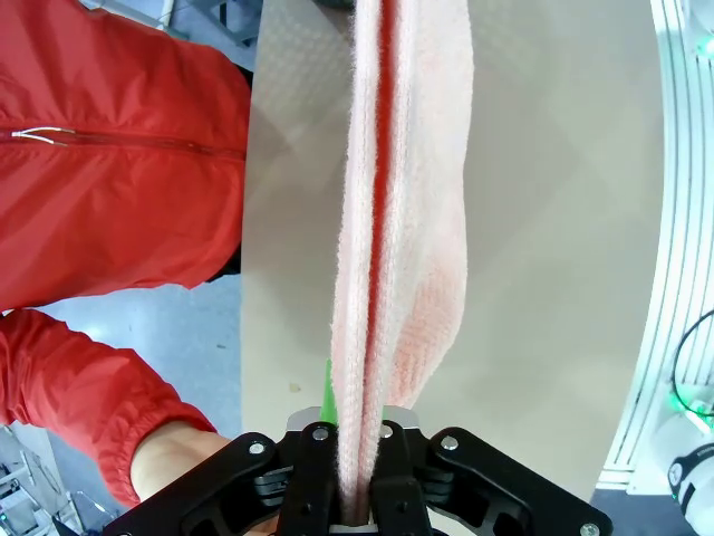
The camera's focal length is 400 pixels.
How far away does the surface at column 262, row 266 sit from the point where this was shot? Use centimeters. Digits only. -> 60.8
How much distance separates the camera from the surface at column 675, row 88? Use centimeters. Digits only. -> 48.7
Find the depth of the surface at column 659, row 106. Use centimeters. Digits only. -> 39.4
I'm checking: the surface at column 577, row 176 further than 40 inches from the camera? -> No
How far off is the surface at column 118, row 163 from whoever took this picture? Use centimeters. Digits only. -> 37.6
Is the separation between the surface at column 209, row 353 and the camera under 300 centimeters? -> Yes
